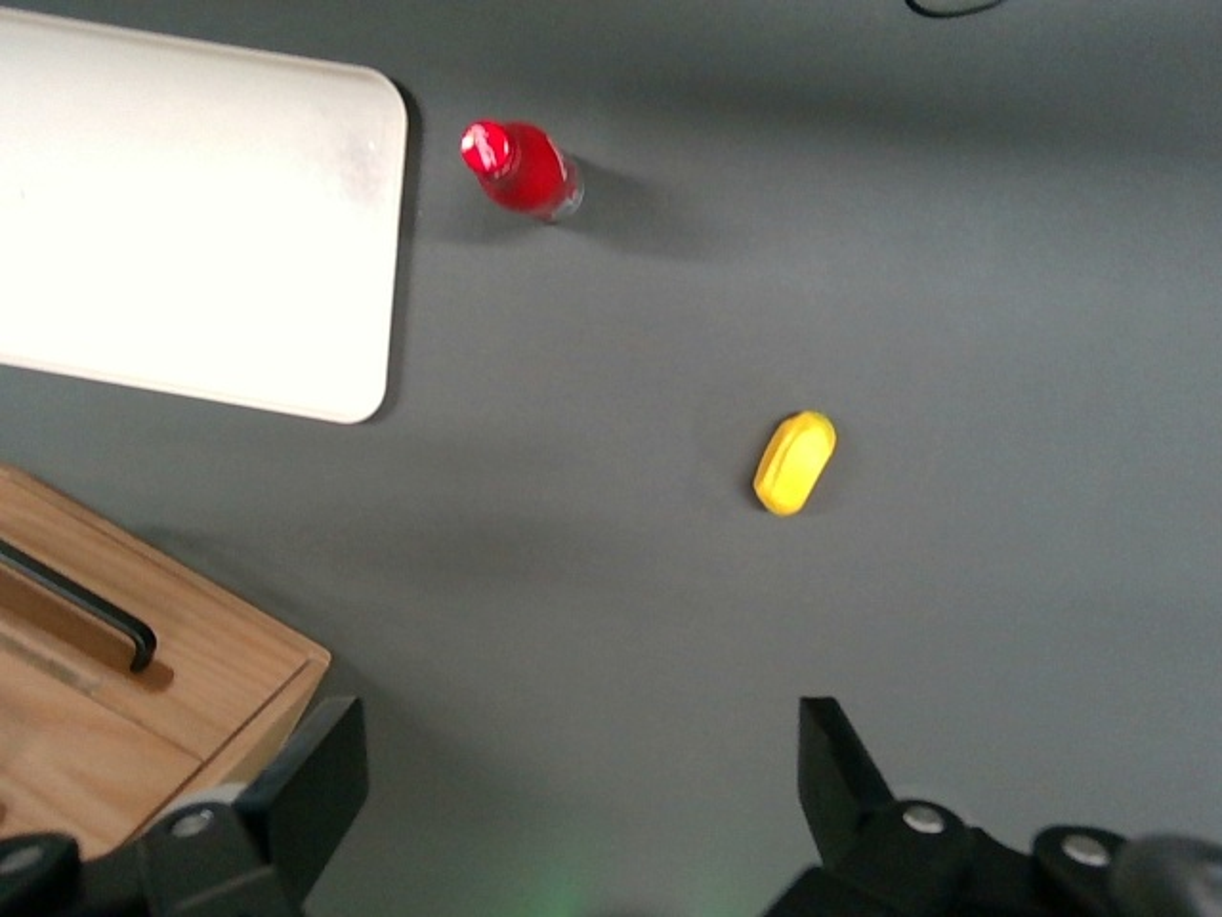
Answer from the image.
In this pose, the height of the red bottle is 18.1 cm.
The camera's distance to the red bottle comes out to 38.9 cm.
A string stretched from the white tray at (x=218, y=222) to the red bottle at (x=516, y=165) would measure 31.2 cm.
